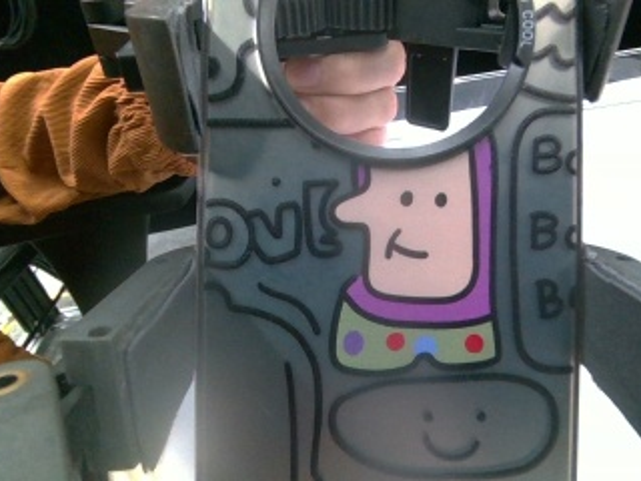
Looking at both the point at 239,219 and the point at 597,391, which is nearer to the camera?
the point at 239,219

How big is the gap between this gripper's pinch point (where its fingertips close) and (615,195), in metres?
0.270

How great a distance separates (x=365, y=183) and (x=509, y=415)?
0.052m

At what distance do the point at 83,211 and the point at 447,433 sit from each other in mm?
364

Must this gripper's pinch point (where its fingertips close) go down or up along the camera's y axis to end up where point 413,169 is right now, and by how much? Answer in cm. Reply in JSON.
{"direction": "up", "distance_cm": 1.9}

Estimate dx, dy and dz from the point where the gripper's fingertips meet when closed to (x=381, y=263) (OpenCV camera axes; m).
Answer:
(-0.004, -0.002, -0.029)

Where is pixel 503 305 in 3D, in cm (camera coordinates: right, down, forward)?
(3.5, 1.2, 8.1)

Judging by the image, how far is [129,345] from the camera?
65 mm

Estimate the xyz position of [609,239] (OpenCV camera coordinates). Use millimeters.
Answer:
(180, -1, 259)

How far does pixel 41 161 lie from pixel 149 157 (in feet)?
0.352

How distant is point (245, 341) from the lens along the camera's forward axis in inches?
3.30

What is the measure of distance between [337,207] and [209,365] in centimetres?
3.9

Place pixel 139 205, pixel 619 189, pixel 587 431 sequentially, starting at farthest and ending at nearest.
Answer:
1. pixel 139 205
2. pixel 619 189
3. pixel 587 431

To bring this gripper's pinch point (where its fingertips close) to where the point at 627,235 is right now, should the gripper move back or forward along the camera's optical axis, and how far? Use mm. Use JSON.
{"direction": "forward", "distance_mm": 146}

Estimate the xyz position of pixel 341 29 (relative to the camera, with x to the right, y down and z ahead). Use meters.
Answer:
(0.007, -0.072, 0.148)

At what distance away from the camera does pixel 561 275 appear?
0.263 feet

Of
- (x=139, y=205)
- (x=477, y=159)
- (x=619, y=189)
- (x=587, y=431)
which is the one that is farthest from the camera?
(x=139, y=205)

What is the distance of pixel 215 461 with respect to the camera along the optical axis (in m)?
0.087

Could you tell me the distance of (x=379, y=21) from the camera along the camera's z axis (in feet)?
0.482

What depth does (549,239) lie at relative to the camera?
0.080 meters

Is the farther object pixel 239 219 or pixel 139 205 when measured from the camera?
pixel 139 205

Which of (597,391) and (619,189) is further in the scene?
(619,189)

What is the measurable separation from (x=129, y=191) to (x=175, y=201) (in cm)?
3.6

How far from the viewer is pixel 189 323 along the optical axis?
0.085 metres

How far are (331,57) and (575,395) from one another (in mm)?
124

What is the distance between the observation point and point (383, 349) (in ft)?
0.273

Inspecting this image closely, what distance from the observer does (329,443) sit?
3.34 inches
